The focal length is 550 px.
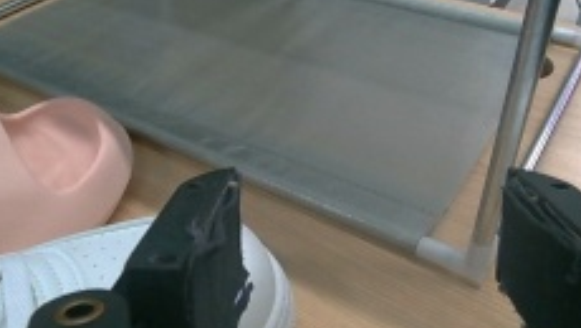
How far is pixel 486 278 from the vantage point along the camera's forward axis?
0.26m

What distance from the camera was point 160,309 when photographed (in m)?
0.07

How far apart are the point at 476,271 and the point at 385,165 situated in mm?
92

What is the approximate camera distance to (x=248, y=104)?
1.262 feet

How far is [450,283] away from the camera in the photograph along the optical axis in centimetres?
26.0

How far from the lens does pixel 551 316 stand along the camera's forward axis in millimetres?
81

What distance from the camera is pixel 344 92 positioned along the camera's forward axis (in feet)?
1.27

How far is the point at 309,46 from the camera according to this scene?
0.44m

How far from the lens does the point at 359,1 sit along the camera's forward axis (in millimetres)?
497

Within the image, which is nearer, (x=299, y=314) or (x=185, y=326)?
(x=185, y=326)

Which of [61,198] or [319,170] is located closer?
[61,198]

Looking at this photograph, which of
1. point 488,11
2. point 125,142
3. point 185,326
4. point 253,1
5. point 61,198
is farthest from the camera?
point 253,1

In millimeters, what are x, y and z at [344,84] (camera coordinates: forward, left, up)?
(395, -40, 57)

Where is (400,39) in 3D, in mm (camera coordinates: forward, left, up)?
(440, -89, 100)

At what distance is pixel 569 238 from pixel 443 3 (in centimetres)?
43.2

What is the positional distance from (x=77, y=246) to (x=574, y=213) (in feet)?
0.61

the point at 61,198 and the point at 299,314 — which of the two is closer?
the point at 299,314

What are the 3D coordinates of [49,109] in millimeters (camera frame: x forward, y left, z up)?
(333, 142, 32)

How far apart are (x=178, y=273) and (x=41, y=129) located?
29.5 cm

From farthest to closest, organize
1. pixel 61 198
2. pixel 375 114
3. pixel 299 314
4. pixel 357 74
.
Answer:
pixel 357 74
pixel 375 114
pixel 61 198
pixel 299 314

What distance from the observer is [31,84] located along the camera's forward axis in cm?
41.7

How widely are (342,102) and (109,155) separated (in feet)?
0.52

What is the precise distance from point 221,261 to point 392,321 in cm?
18.0
